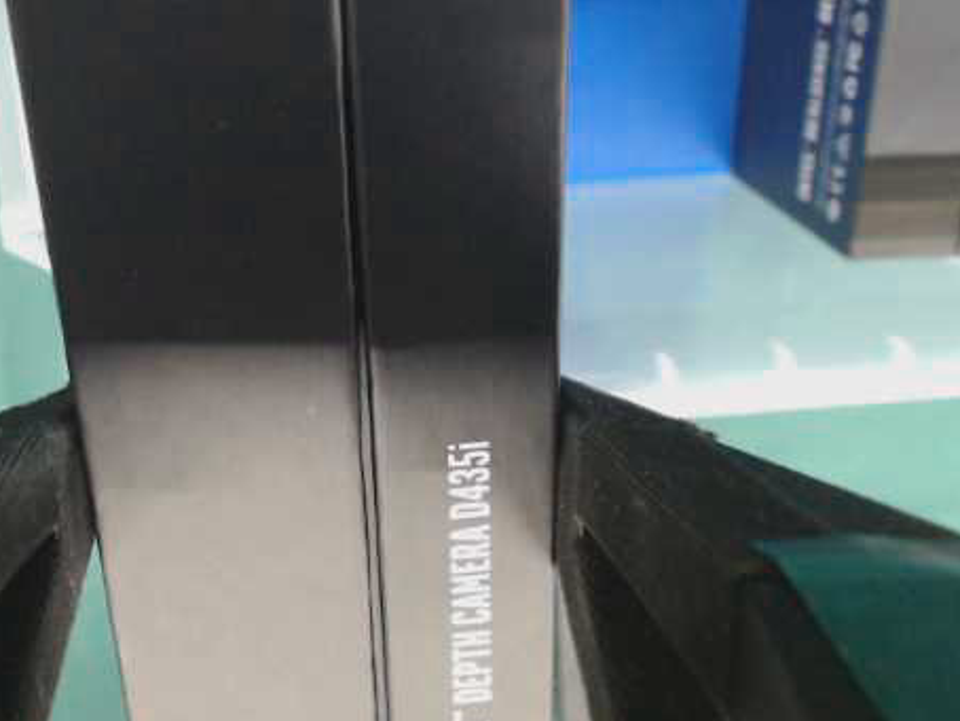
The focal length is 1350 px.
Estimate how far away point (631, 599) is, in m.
0.136
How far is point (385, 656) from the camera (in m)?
0.160
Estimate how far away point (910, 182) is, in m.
0.367
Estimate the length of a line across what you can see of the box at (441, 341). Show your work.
Physical size ≈ 2.0 cm
Endpoints: (366, 341), (555, 341)
Size in the image = 555 - 366 = 189 px
